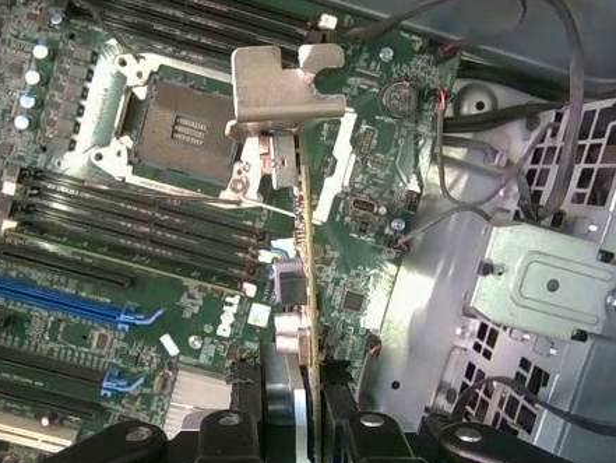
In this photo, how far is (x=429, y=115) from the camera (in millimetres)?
333

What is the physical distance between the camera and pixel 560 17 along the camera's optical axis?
24.2 cm

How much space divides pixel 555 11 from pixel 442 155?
0.324 feet

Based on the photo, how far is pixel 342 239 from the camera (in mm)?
335

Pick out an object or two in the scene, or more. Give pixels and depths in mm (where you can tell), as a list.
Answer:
- silver metal bracket [281, 91]
- green motherboard [52, 227]: 305 mm
- metal drive cage [553, 295]: 269 mm
- CPU socket [178, 126]: 311 mm
- gpu [295, 246]

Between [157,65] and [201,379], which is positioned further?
[201,379]

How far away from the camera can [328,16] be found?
0.302 meters

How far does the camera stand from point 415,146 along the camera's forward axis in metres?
0.334

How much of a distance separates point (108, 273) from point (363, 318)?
155 millimetres

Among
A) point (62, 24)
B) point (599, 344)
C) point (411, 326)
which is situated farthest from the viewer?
point (411, 326)

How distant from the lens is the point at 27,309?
1.028ft

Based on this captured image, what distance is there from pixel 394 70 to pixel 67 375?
266mm

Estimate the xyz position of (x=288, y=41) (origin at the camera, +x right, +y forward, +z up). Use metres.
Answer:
(-0.011, 0.312, 0.109)

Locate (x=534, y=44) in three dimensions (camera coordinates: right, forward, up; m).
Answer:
(0.119, 0.297, 0.099)

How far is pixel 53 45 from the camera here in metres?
0.299

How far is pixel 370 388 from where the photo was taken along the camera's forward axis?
36.4 cm

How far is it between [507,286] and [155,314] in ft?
0.626

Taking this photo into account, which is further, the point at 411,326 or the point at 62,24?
the point at 411,326
